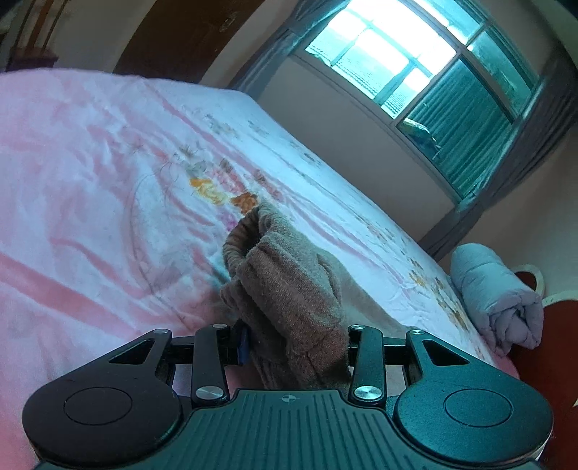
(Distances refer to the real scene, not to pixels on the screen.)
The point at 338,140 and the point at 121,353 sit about 6 ft from each other.
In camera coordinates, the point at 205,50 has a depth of 4 ft.
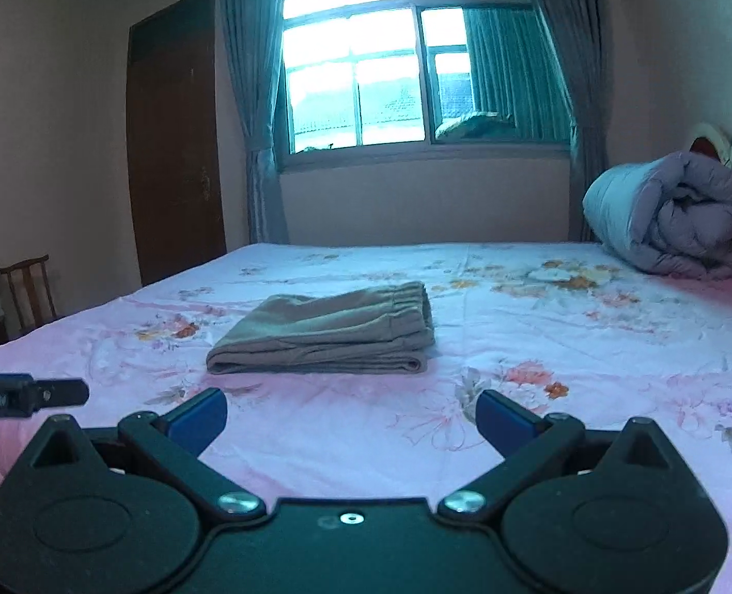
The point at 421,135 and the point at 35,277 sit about 8 ft from each other.
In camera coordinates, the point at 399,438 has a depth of 1 ft.
